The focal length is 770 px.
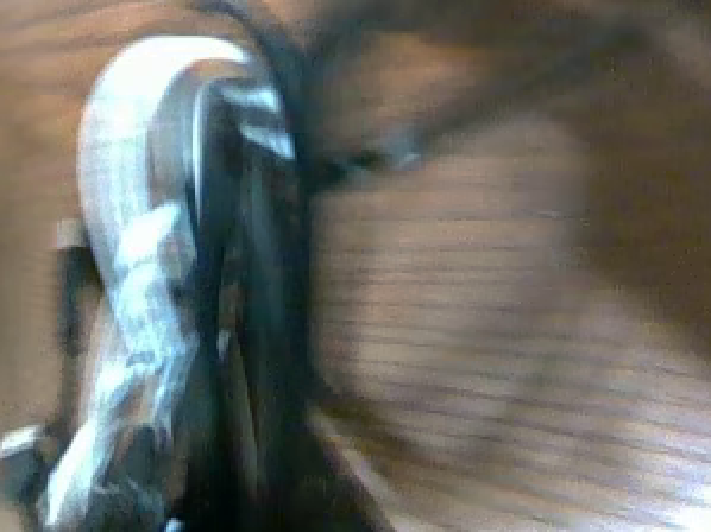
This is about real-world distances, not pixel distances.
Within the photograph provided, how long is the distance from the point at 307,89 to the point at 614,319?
0.075 m

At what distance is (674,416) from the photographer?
0.124 m

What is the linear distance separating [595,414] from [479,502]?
2.7cm

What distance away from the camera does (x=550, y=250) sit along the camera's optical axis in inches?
5.29

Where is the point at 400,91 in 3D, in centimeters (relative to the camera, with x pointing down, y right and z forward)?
(-3.4, 0.8, 15.2)

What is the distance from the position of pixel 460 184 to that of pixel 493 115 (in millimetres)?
13

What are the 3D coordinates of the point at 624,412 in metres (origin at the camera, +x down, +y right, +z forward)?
(0.022, 0.039, 0.128)

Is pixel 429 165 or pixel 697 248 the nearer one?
pixel 697 248

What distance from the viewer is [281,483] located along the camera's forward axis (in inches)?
3.14

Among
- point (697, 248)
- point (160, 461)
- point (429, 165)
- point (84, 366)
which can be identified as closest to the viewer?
point (160, 461)

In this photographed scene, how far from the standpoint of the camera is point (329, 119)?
161 millimetres

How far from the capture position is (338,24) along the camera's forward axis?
16.1 cm

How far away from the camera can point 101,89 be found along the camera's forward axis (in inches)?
8.62

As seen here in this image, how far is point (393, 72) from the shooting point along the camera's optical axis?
0.153 metres

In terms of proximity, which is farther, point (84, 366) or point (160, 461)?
point (84, 366)

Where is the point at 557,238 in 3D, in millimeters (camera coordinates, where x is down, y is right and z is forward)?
(-5, 32, 134)

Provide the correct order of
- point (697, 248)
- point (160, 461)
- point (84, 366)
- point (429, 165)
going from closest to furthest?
point (160, 461) → point (697, 248) → point (429, 165) → point (84, 366)

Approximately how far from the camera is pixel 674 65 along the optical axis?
0.122 m

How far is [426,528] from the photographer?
151mm

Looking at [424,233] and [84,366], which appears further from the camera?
[84,366]

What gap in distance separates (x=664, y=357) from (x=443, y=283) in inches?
1.50

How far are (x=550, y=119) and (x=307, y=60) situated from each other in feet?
0.183

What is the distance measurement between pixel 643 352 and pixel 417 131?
2.15 inches
